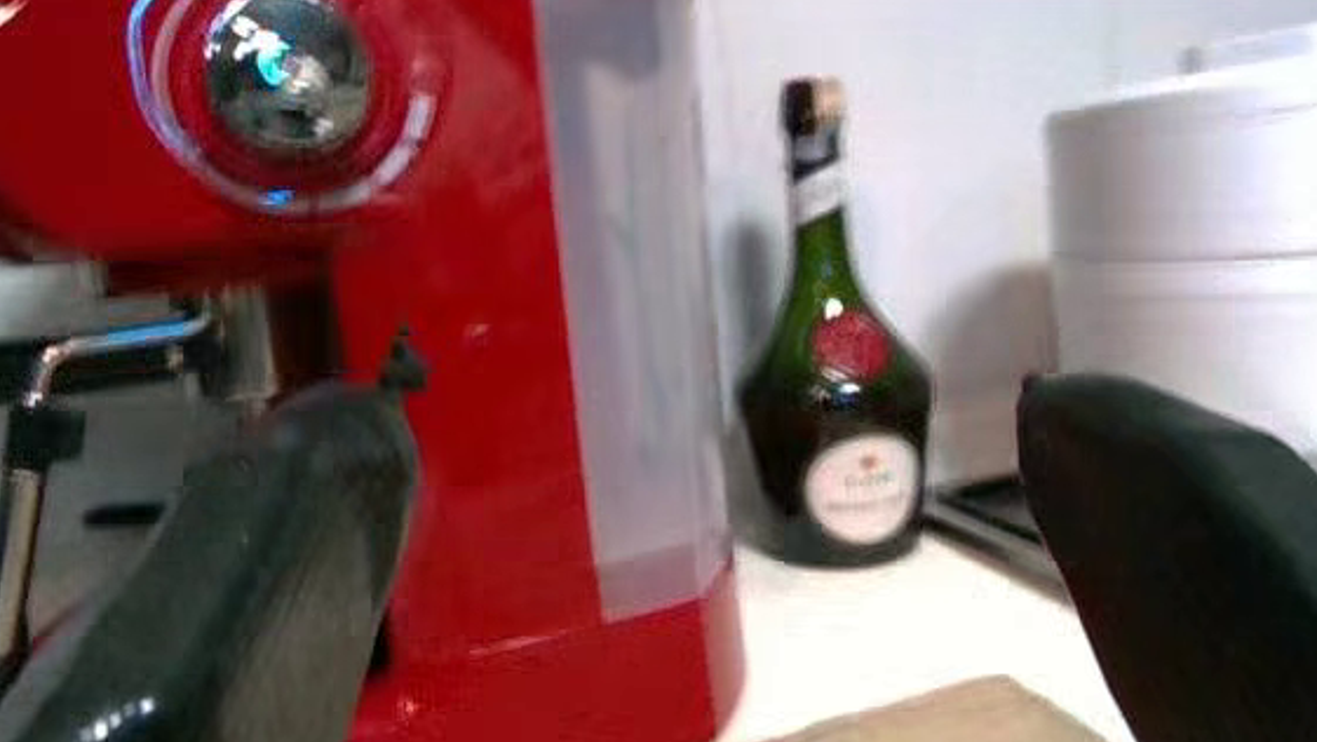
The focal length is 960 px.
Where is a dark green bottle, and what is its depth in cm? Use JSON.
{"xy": [832, 383], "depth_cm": 45.9}
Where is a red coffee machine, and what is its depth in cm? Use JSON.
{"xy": [350, 273], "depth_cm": 29.0}
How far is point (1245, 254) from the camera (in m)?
0.385
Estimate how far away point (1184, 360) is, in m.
0.404
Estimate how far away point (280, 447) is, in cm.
7.3
